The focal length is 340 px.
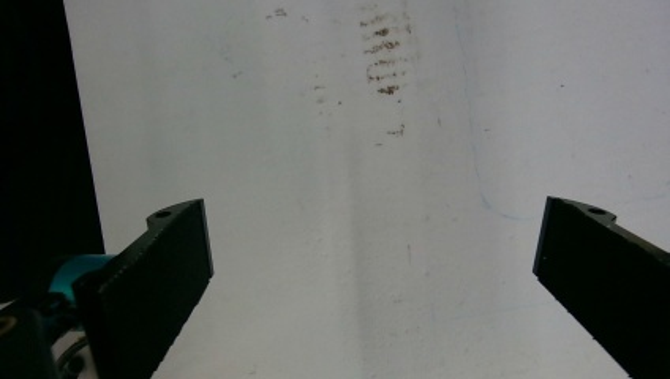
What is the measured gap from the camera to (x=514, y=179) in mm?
278

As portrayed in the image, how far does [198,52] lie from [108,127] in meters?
0.092

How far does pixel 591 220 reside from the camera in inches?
3.09

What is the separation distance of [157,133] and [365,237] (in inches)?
7.30

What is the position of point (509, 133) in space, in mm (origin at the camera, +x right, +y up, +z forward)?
(141, 45, 276)

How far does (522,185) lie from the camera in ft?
0.913

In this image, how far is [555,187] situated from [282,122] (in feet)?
0.748

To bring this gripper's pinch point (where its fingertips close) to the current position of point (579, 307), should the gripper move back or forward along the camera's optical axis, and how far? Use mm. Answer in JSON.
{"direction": "back", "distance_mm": 30}

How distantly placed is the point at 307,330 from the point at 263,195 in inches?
4.59

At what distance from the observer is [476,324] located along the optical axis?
283 mm

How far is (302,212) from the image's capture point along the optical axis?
0.276 meters

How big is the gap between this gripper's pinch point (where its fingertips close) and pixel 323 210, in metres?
0.165

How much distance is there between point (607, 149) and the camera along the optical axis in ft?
0.913

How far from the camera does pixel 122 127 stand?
27.0cm

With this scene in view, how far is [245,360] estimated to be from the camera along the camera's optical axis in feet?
0.917

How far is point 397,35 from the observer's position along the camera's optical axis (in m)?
0.270

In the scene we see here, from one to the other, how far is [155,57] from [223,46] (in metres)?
0.054

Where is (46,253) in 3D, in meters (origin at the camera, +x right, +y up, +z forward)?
(-0.239, -0.054, 0.283)

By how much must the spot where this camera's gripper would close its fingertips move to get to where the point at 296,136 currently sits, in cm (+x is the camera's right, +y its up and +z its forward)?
(-3.9, 4.8, 16.1)

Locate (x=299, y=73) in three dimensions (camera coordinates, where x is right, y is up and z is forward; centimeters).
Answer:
(-2.8, 9.1, 27.0)

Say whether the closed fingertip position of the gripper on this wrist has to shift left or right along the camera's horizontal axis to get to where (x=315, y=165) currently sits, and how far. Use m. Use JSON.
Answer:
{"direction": "left", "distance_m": 0.024}

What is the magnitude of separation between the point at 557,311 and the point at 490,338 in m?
0.060
